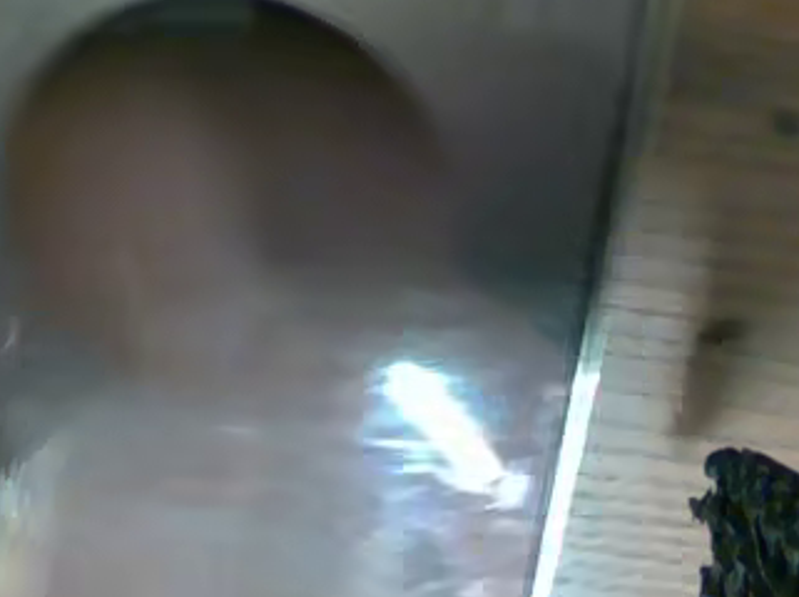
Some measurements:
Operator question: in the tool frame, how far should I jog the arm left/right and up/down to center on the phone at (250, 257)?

It's 0.008 metres left and 0.026 metres up.

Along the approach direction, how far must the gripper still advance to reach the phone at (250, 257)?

0.010 metres in the pointing direction.

